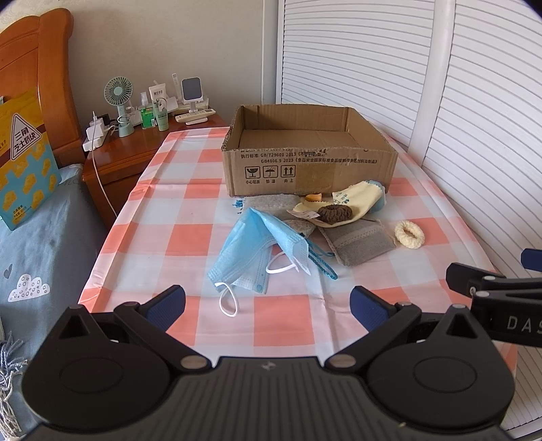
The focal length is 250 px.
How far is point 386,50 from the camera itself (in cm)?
48.2

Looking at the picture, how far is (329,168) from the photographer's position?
1.107 feet

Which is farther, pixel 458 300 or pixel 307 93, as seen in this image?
pixel 307 93

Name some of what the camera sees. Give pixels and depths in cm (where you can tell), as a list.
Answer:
- yellow package (23, 160)
- grey pouch (359, 241): 28.7 cm
- checked tablecloth (190, 210): 35.3 cm
- brown scrunchie (335, 213): 29.2 cm
- cardboard box (309, 149): 32.0 cm
- yellow cloth (352, 200): 31.9 cm

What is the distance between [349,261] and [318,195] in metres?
0.120

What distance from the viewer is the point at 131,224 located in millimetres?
323

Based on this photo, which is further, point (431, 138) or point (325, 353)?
point (431, 138)

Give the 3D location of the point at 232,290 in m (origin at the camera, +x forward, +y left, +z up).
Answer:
(0.231, 0.034, -0.059)

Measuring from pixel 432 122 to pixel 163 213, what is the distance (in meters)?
0.556

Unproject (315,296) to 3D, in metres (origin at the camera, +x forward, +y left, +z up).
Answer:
(0.249, -0.048, -0.070)

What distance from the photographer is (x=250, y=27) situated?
0.825 metres

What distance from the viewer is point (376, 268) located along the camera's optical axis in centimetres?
27.5

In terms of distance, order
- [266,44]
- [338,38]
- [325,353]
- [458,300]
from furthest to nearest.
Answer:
1. [266,44]
2. [338,38]
3. [458,300]
4. [325,353]

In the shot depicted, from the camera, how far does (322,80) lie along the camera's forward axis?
2.496ft

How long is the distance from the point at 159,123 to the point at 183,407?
829mm

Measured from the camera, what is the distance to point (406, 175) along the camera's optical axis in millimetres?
425

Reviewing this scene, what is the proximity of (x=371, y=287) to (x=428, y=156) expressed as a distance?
404 mm

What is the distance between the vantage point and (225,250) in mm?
255
